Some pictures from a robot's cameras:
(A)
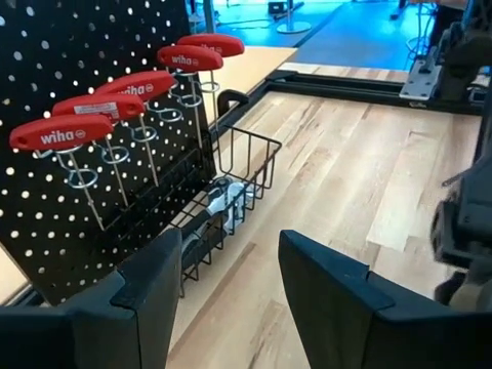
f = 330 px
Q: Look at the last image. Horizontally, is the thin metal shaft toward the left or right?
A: left
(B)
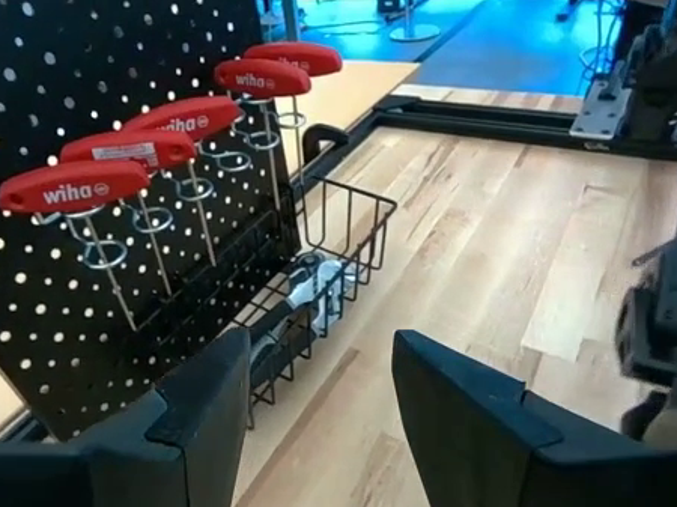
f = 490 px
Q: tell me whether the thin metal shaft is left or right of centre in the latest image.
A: left
